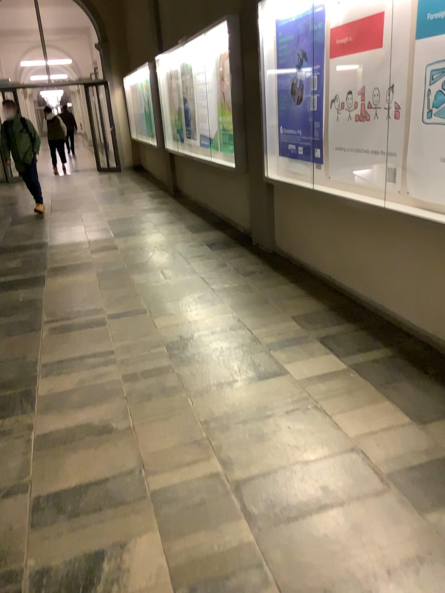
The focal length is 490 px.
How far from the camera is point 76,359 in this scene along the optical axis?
9.98 feet

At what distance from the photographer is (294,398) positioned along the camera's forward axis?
2480 mm

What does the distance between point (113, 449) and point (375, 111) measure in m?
2.37

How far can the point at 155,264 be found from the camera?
185 inches

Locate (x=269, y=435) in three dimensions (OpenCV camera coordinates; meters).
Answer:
(0.21, 0.65, 2.21)

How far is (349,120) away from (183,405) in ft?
6.92

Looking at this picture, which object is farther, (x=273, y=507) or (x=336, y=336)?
(x=336, y=336)

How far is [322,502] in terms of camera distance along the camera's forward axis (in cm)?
182

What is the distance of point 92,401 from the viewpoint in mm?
2576

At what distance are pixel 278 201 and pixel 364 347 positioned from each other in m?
2.06

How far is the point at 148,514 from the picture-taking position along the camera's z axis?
1.82m

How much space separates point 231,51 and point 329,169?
2070 millimetres

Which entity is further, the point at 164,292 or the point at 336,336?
the point at 164,292

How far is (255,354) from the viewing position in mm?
2957

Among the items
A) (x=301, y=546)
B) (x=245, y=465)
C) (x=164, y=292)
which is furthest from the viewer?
(x=164, y=292)

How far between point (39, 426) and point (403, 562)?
169 centimetres

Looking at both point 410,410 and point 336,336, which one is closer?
point 410,410

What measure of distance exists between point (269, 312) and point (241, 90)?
241 centimetres

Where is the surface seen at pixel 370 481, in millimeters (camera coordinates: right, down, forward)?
(577, 742, 1903)

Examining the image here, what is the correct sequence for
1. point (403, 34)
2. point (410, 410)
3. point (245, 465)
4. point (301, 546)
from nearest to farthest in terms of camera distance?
point (301, 546) < point (245, 465) < point (410, 410) < point (403, 34)

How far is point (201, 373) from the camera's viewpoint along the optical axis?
2781mm

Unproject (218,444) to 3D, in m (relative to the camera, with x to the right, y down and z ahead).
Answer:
(-0.02, 0.68, 2.16)

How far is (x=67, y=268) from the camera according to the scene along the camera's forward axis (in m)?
4.77
